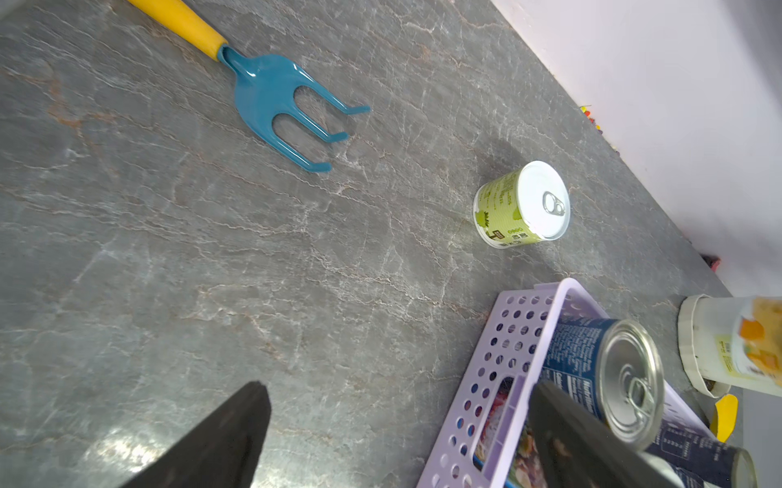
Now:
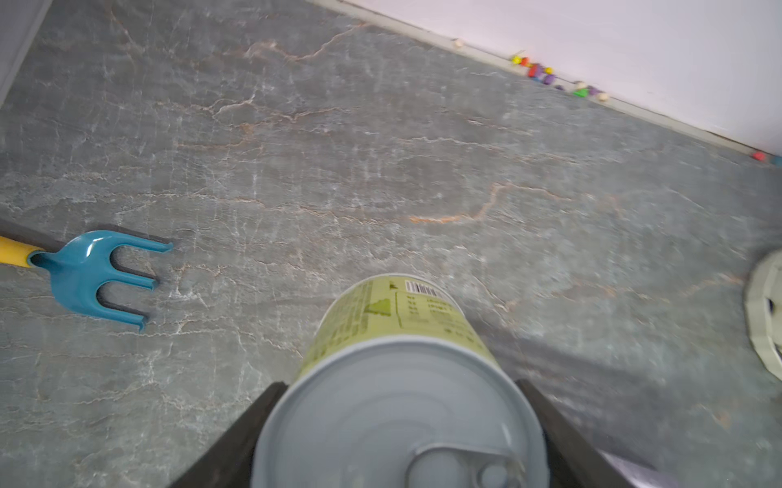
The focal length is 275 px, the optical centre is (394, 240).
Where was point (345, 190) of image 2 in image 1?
[485, 138]
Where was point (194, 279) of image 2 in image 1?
[361, 151]
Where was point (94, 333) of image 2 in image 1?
[254, 158]
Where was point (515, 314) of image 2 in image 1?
hidden
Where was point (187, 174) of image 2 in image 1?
[372, 58]
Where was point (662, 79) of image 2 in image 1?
[659, 162]
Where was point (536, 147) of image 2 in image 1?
[593, 171]
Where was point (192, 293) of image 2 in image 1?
[357, 163]
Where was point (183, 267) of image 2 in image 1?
[354, 136]
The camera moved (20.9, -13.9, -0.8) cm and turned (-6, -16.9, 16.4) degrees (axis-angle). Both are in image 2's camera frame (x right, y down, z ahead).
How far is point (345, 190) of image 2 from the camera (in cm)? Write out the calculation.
Same point in image 1: (485, 138)
Lens distortion: small
With the camera's turn undone = (485, 138) rotated by (6, 16.9, -16.4) degrees = (548, 46)
Shift in x = 548 − 345 = 203 px
Pixels from centre = 548 − 394 = 154 px
Depth = (focal length × move right − pixels from centre × move ahead) / shift = (275 × 20.9 − 154 × (-0.8)) / 203 = (5747.5 − (-123.2)) / 203 = 5870.7 / 203 = 28.9 cm
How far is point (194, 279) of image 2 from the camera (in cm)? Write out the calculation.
Same point in image 1: (361, 151)
Lens distortion: small
With the camera's turn undone = (361, 151) rotated by (6, 16.9, -16.4) degrees = (413, 121)
Shift in x = 413 − 194 = 219 px
Pixels from centre = 413 − 394 = 19 px
Depth = (focal length × move right − pixels from centre × move ahead) / shift = (275 × 20.9 − 19 × (-0.8)) / 219 = (5747.5 − (-15.2)) / 219 = 5762.7 / 219 = 26.3 cm
